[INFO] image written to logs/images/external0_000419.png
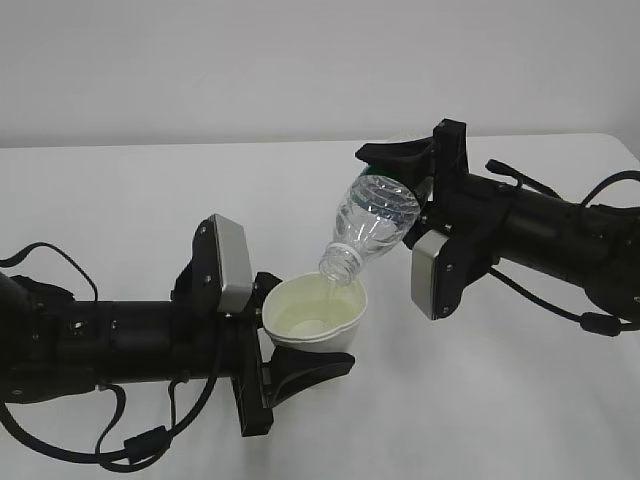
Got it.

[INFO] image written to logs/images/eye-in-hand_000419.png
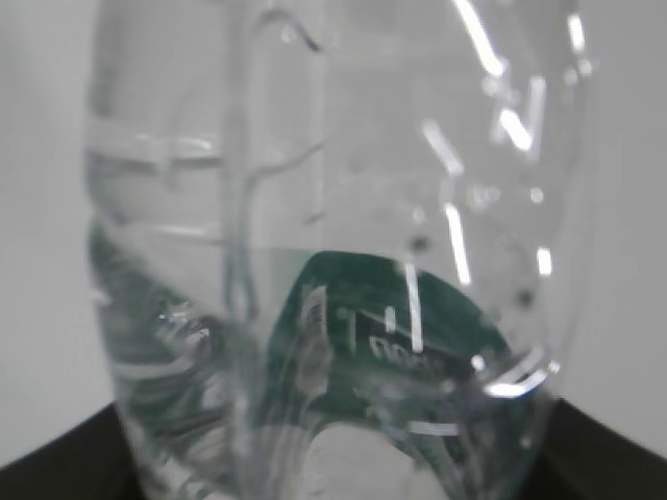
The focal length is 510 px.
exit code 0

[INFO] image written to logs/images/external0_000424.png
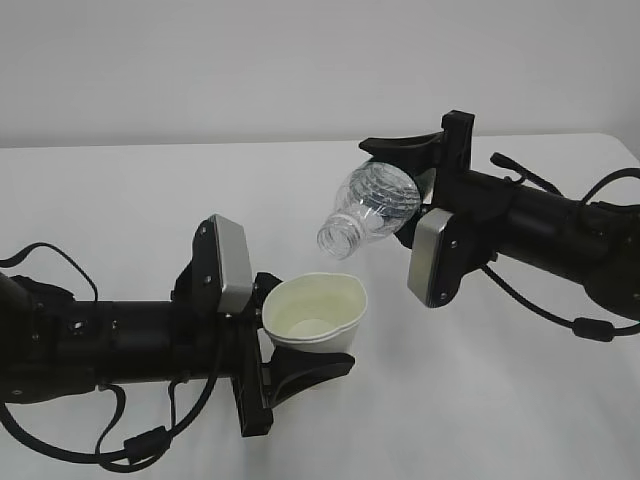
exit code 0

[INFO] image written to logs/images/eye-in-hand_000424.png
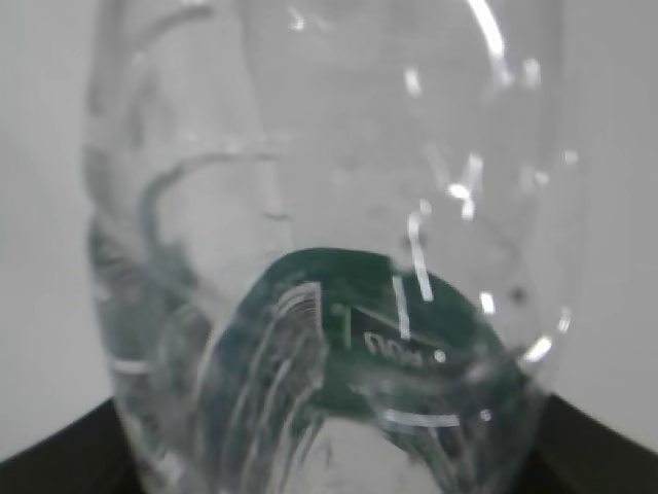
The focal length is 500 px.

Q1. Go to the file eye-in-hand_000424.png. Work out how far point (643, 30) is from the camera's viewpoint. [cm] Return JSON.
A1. {"estimate_cm": 26.6}

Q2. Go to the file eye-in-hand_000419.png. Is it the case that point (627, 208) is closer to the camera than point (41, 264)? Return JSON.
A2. {"estimate": true}

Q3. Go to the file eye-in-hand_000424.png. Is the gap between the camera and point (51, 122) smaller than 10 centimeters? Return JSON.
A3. {"estimate": false}

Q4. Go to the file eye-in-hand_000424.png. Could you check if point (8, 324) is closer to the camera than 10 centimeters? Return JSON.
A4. {"estimate": false}

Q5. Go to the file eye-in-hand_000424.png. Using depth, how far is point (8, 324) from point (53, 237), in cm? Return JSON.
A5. {"estimate_cm": 5.6}

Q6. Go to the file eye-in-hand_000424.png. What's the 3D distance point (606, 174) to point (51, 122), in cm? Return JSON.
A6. {"estimate_cm": 32.5}

